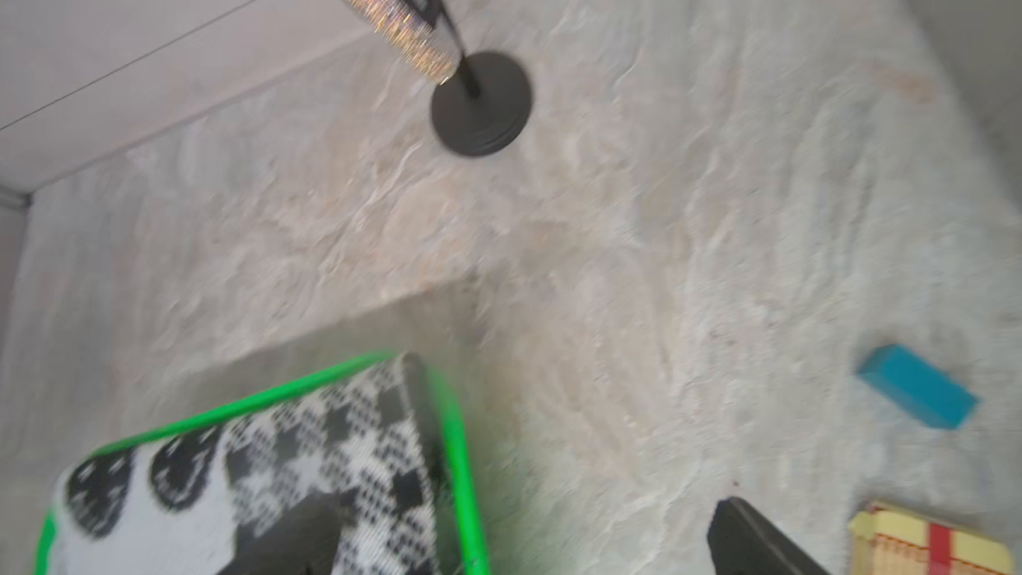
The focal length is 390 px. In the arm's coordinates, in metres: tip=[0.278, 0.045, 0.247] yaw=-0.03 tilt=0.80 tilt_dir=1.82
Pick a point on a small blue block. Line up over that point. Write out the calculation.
Small blue block: at (916, 394)
Spot straight below the gripper: (611, 437)
Offset right in the picture ≈ 0.201 m
Offset up in the picture ≈ 0.031 m
Picture right, in the arm's axes = (cos(yaw), sin(yaw)) = (cos(-0.03), sin(-0.03)) = (1.000, -0.030)
Picture up, in the arm's axes = (-sin(yaw), cos(yaw)) = (0.030, 1.000)
Move = offset right · picture right + offset up · picture up = 0.201 · (1.000, -0.030) + 0.031 · (0.030, 1.000) = (0.202, 0.025) m
New position = tip + move = (0.278, 0.045) + (0.202, 0.025) = (0.480, 0.070) m
Length of the move = √(0.202² + 0.025²) = 0.204 m
Already lined up (within 0.02 m)? 0.204 ≥ 0.02, so no
